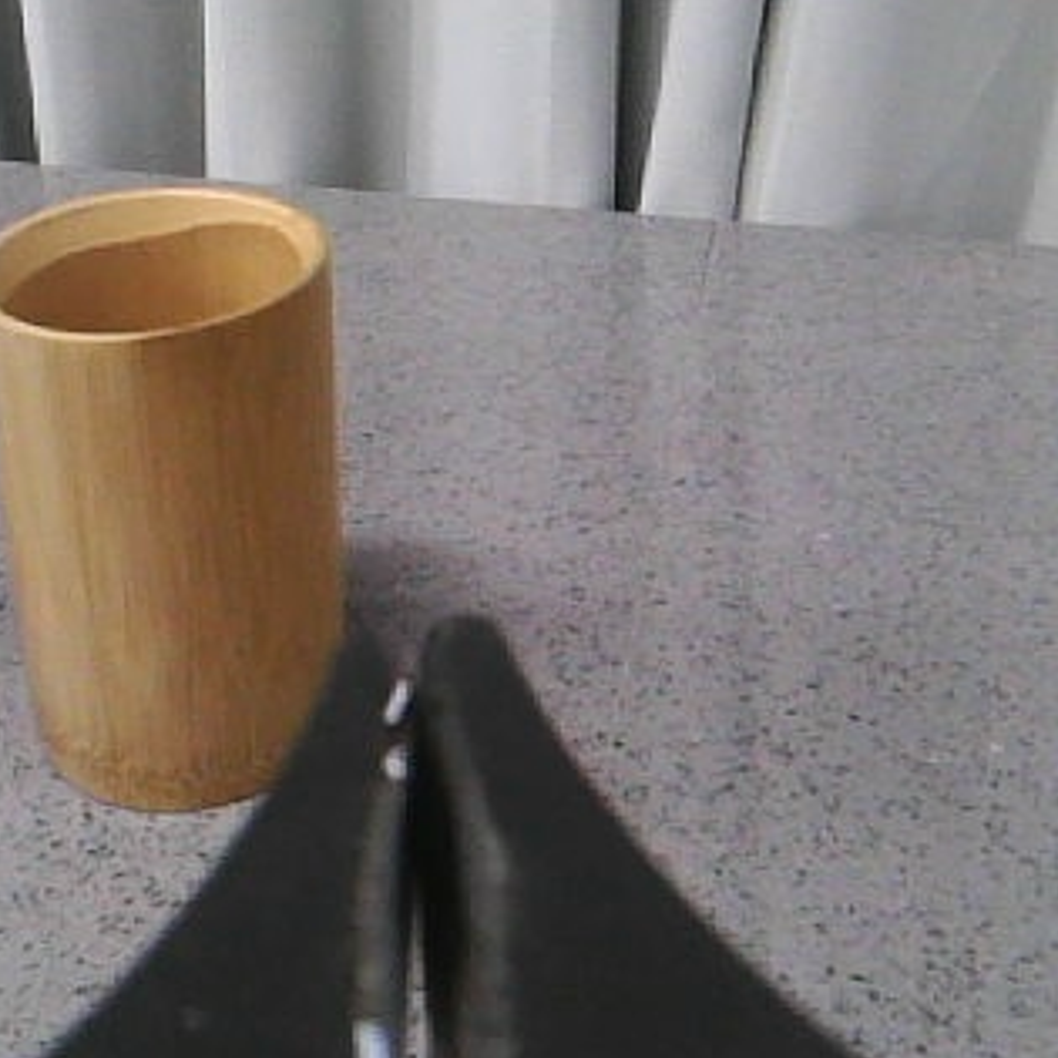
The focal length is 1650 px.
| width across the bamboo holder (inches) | 2.9 |
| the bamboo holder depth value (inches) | 14.5 |
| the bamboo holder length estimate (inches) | 5.8 |
